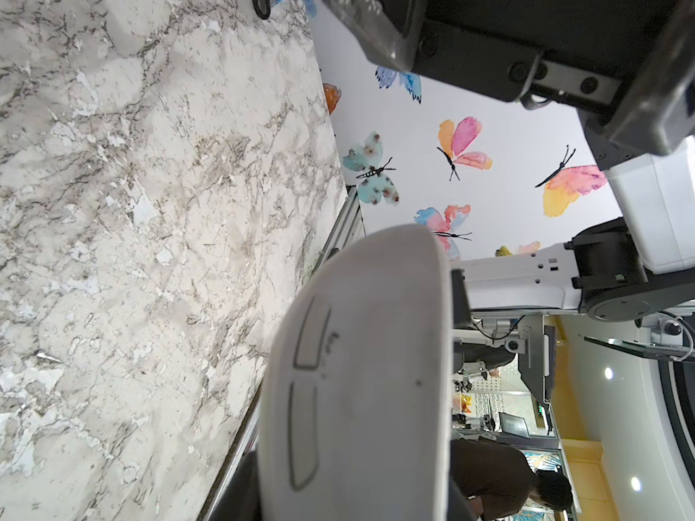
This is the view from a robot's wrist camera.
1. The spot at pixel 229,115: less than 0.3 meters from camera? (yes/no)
No
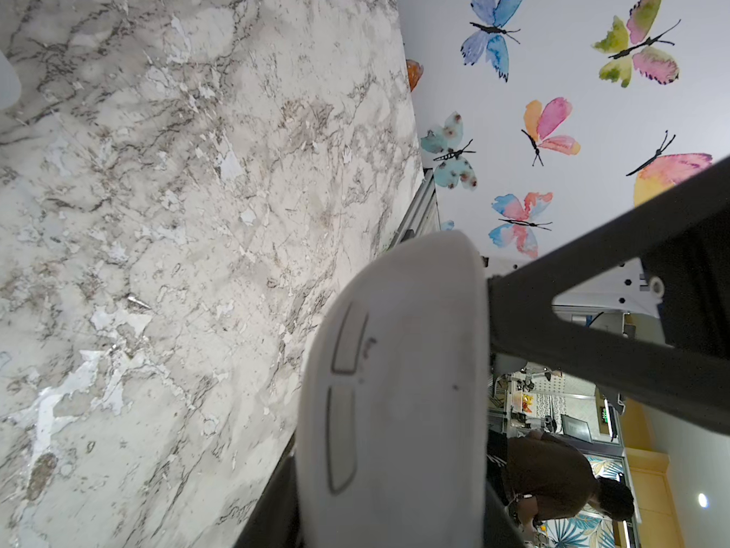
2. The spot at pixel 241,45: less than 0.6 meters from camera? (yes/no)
Yes
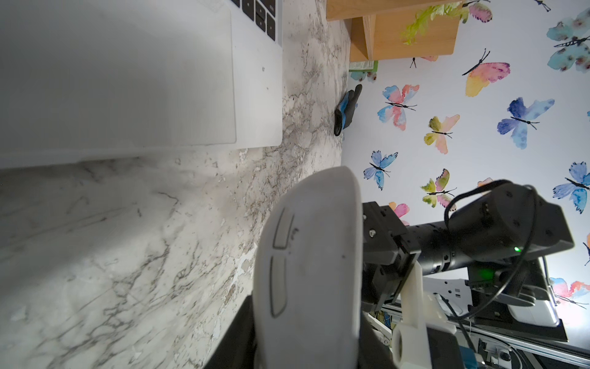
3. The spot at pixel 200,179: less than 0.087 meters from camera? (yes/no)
No
